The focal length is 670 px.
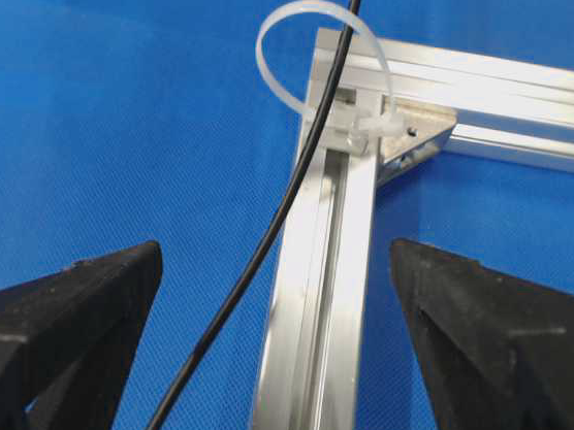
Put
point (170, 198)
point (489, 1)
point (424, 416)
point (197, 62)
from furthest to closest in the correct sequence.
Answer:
point (489, 1) → point (197, 62) → point (170, 198) → point (424, 416)

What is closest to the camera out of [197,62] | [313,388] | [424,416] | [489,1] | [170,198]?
[313,388]

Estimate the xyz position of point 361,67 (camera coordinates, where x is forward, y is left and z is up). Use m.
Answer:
(0.254, -0.028, 0.056)

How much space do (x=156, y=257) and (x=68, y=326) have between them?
5.1 cm

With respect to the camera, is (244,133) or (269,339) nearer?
(269,339)

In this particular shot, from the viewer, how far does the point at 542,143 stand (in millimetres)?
261

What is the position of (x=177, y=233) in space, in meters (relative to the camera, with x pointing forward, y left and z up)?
(0.243, 0.040, -0.007)

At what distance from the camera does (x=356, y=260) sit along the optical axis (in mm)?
211

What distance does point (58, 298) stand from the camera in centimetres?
10.8

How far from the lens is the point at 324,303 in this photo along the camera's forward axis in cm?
20.7

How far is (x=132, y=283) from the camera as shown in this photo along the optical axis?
13.4cm

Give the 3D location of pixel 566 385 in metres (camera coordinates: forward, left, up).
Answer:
(0.080, -0.033, -0.020)

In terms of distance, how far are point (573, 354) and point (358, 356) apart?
11.3cm

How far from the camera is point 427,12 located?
1.031 ft

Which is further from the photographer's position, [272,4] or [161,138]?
[272,4]

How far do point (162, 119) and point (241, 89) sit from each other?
36mm

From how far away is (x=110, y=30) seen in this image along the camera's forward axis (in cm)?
29.1

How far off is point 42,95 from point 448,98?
16.0 cm

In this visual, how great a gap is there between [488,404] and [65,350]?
7.3 centimetres

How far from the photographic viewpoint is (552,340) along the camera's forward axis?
91mm

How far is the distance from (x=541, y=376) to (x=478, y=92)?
18.8 cm

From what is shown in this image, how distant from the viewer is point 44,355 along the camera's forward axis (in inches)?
3.70

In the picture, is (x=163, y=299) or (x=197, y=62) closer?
(x=163, y=299)
